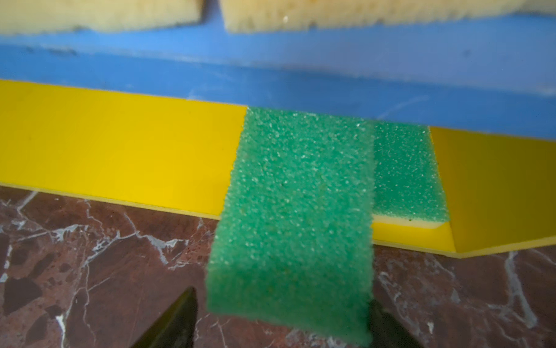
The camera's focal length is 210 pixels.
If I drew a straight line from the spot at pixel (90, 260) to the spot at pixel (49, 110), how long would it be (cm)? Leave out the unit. 17
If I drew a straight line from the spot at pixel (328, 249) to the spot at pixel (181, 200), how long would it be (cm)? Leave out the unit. 14
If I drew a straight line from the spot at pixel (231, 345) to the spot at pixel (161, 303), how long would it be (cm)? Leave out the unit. 6
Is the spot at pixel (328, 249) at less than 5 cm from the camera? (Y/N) N.
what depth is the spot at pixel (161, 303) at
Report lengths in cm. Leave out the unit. 15
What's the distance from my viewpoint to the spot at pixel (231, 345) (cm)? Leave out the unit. 14
